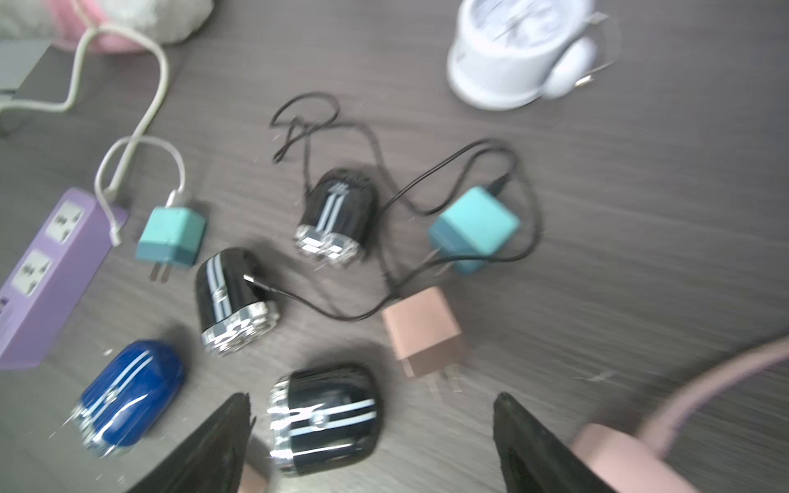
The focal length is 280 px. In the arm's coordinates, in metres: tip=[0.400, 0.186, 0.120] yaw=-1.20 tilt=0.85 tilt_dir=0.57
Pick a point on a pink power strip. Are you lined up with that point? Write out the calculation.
Pink power strip: pixel (614, 461)
Where the gripper would land if lowered vertically: (415, 383)
Offset right in the image ≈ 0.100 m
Offset up in the image ≈ -0.029 m
Image right, in the arm's axes = (cos(yaw), sin(yaw)) = (cos(-1.20), sin(-1.20)) = (0.362, -0.932)
Image up, in the arm's axes = (-sin(yaw), cos(yaw)) = (0.932, 0.362)
Move = offset right * image right + offset up * image up = 0.100 * (0.362, -0.932) + (-0.029) * (0.932, 0.362) = (0.009, -0.104) m
New position = tip + move = (0.400, 0.186) + (0.009, -0.104) = (0.409, 0.082) m
Length of the move = sqrt(0.009^2 + (-0.104)^2) = 0.104 m
Lined up (within 0.02 m)? 0.104 >= 0.02, so no
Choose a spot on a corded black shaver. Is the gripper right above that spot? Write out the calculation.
Corded black shaver: pixel (232, 294)
Where the gripper would land if lowered vertically: (415, 383)
Offset right in the image ≈ -0.127 m
Offset up in the image ≈ 0.055 m
Image right, in the arm's axes = (cos(yaw), sin(yaw)) = (cos(-1.20), sin(-1.20)) = (0.362, -0.932)
Image up, in the arm's axes = (-sin(yaw), cos(yaw)) = (0.932, 0.362)
Move = offset right * image right + offset up * image up = -0.127 * (0.362, -0.932) + 0.055 * (0.932, 0.362) = (0.005, 0.138) m
New position = tip + move = (0.400, 0.186) + (0.005, 0.138) = (0.405, 0.324) m
Length of the move = sqrt(0.005^2 + 0.138^2) = 0.138 m
Lined up (within 0.02 m)? 0.138 >= 0.02, so no
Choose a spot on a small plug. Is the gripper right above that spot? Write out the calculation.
Small plug: pixel (256, 284)
Where the gripper would land if lowered vertically: (415, 383)
Offset right in the image ≈ -0.114 m
Offset up in the image ≈ 0.064 m
Image right, in the arm's axes = (cos(yaw), sin(yaw)) = (cos(-1.20), sin(-1.20)) = (0.362, -0.932)
Image up, in the arm's axes = (-sin(yaw), cos(yaw)) = (0.932, 0.362)
Move = offset right * image right + offset up * image up = -0.114 * (0.362, -0.932) + 0.064 * (0.932, 0.362) = (0.018, 0.129) m
New position = tip + move = (0.400, 0.186) + (0.018, 0.129) = (0.418, 0.315) m
Length of the move = sqrt(0.018^2 + 0.129^2) = 0.130 m
Lined up (within 0.02 m)? 0.130 >= 0.02, so no
